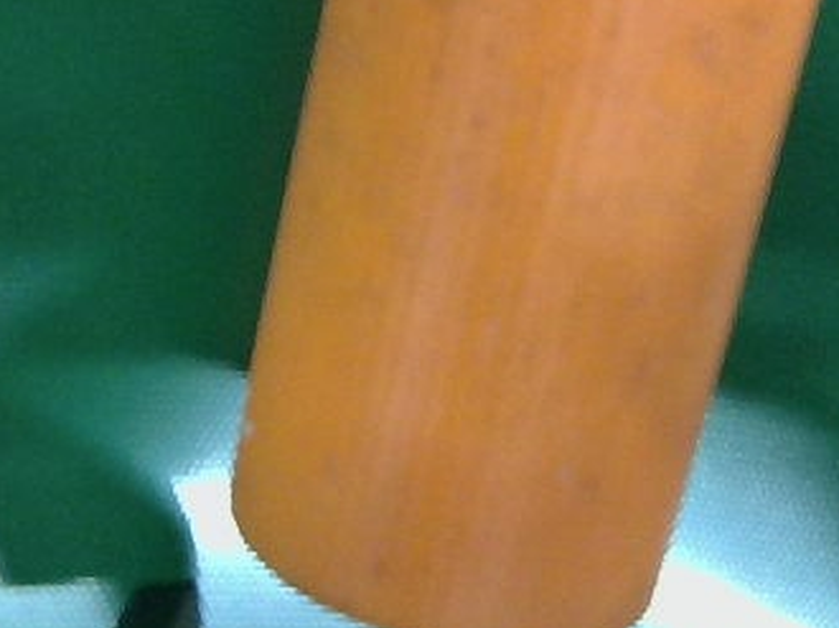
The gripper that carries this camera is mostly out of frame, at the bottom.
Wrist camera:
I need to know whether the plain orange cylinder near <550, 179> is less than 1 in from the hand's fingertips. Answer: nope
